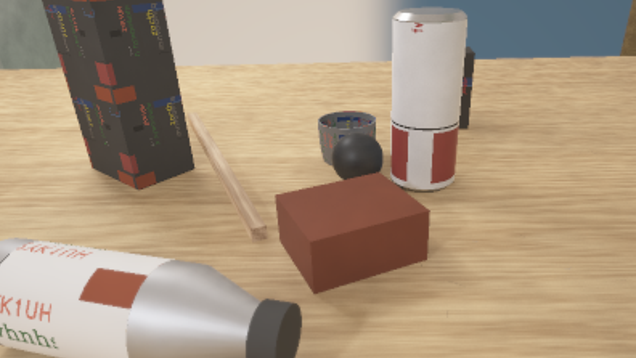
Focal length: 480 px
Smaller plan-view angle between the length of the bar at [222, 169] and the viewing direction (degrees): 20°
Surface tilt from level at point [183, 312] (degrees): 43°
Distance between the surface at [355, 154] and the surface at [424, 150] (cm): 5 cm
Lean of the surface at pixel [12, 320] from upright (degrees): 17°
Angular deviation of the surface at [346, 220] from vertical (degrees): 90°
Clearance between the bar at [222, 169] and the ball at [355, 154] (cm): 7 cm
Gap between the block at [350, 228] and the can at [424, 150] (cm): 4 cm
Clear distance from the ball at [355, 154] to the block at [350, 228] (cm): 4 cm
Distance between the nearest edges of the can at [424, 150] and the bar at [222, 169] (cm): 12 cm
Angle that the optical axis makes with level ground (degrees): 24°
